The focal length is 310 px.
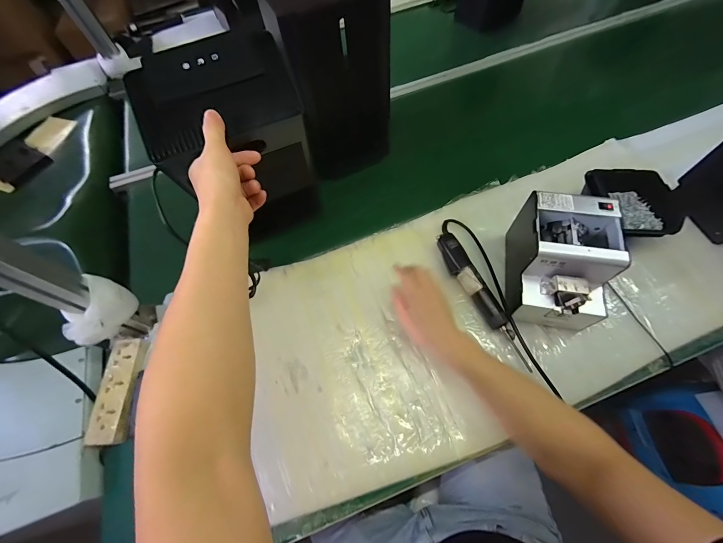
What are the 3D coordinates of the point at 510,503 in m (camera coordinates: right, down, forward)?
(0.250, 0.387, 0.521)

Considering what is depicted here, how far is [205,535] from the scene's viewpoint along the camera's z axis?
194 mm

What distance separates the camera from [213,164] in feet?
1.086

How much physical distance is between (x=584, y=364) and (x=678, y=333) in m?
0.158

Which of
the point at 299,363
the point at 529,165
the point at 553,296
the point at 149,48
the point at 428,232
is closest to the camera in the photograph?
the point at 553,296

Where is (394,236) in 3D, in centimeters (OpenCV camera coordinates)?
(6.9, -7.3, 64.9)

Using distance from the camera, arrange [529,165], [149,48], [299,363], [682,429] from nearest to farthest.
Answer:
[299,363], [682,429], [149,48], [529,165]

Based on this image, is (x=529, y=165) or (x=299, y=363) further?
(x=529, y=165)

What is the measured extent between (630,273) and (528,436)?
390 millimetres

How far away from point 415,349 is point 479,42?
3.719 ft

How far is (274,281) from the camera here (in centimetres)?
62.1

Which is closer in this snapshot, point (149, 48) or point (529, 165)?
point (149, 48)

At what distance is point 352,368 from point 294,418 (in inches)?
4.81

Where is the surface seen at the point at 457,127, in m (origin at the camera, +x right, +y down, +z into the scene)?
(0.558, -0.834, 1.806)

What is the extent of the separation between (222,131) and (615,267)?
556mm

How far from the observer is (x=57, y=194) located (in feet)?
2.821

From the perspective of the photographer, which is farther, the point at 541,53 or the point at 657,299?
the point at 541,53

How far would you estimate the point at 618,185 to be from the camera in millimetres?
615

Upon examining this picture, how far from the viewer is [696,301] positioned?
55.8cm

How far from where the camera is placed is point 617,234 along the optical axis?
1.554ft

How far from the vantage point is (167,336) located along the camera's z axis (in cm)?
24.5

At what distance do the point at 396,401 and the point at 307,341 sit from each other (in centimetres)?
18.6

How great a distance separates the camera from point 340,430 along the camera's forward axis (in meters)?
0.497
